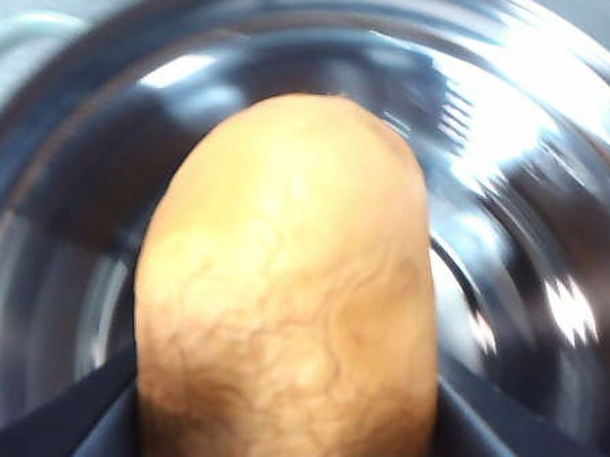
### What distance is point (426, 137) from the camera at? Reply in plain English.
I'd estimate 22.7 cm.

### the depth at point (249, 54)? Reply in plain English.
That's 21.0 cm.

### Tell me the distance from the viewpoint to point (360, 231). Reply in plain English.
Looks like 8.8 cm.

